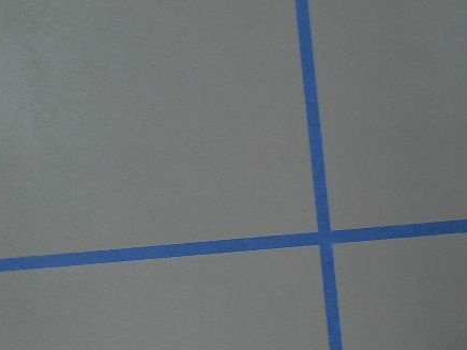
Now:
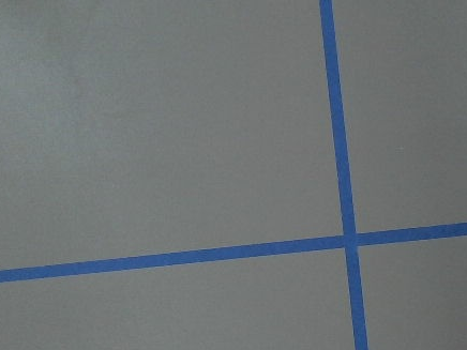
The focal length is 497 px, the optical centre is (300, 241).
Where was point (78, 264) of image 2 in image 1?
[38, 259]
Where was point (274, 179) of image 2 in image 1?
[248, 172]
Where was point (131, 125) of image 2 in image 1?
[95, 112]
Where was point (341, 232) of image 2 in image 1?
[315, 229]
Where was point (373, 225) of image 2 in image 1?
[348, 222]
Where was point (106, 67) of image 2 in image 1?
[69, 50]
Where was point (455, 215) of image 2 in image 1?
[432, 213]
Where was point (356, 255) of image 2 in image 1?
[330, 252]
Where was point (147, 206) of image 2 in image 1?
[112, 198]
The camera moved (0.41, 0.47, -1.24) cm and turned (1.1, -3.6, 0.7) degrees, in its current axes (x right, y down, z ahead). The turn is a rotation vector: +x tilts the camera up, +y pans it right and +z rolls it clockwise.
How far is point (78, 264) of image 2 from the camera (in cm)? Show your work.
In image 1: (38, 259)
Lens distortion: small
With the camera's turn undone = (38, 259) rotated by (-1.1, 3.6, -0.7) degrees = (77, 271)
Parallax in y = 271 - 264 = 7 px, too small to triangulate
Depth ~ 41.4 cm
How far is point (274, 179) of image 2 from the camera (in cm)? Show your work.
In image 1: (248, 172)
Lens distortion: small
With the camera's turn undone = (248, 172) rotated by (-1.1, 3.6, -0.7) degrees = (279, 182)
Parallax in x = 279 - 274 = 5 px, too small to triangulate
Depth ~ 40.4 cm
